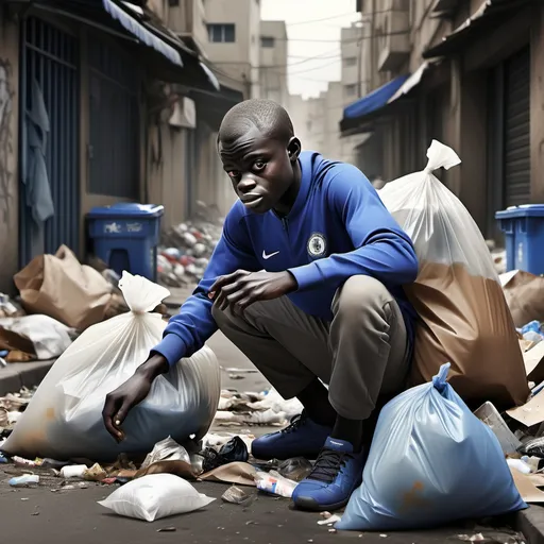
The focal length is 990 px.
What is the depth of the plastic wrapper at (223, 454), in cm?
351.4
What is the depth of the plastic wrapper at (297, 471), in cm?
343.0
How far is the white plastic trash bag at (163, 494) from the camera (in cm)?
287.7
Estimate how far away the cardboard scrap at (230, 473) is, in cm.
333.2
